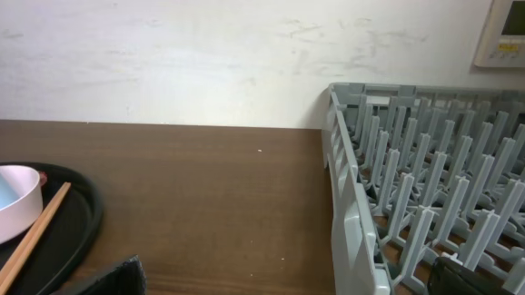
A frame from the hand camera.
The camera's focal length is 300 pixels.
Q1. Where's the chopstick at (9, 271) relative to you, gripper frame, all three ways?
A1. left by 0.259 m, down by 0.138 m, forward by 0.135 m

